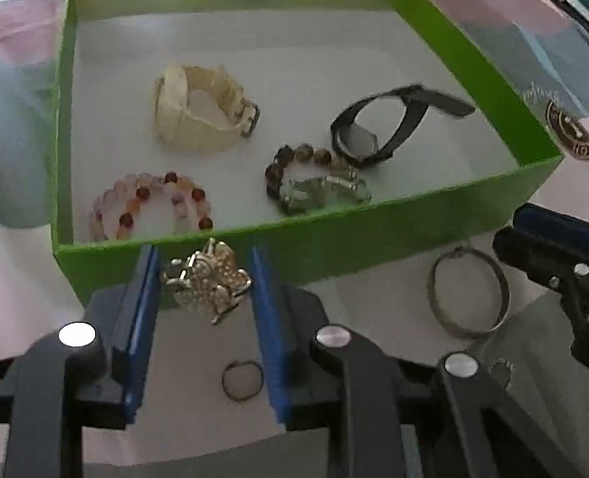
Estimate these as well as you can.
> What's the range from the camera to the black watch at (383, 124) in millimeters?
305 mm
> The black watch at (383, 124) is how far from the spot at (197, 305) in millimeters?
230 mm
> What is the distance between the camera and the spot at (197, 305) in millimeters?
123 mm
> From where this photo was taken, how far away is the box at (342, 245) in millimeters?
195 mm
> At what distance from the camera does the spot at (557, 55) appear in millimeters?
464 mm
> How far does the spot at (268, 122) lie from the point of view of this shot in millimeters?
279 mm
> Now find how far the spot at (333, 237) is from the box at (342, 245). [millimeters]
15 mm
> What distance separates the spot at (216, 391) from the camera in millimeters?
191 mm
